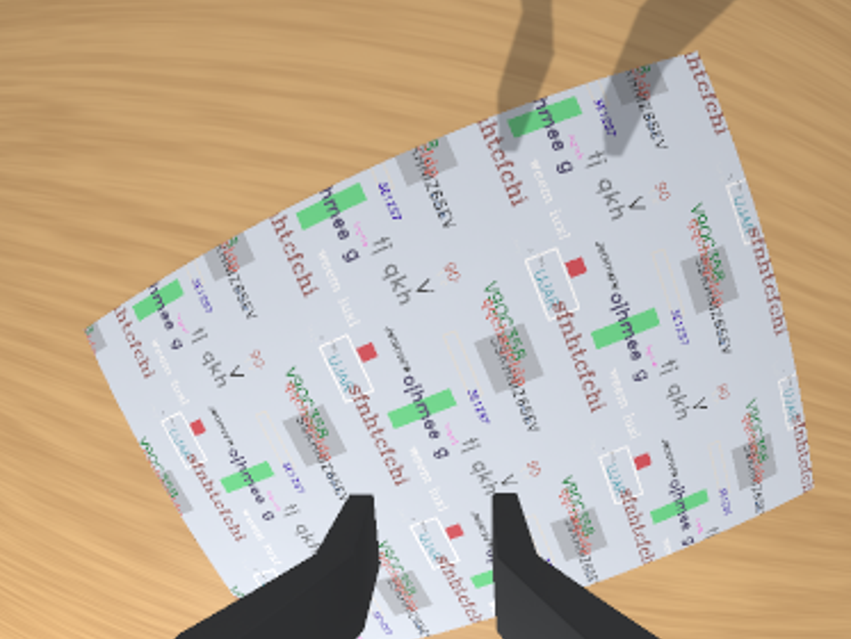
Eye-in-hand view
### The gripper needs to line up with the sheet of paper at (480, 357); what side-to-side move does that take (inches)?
right by 0.5 in

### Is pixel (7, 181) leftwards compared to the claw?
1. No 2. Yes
2

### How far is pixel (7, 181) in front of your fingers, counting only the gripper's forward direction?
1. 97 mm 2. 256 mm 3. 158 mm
1

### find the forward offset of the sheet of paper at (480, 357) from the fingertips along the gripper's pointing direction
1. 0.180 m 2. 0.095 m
2

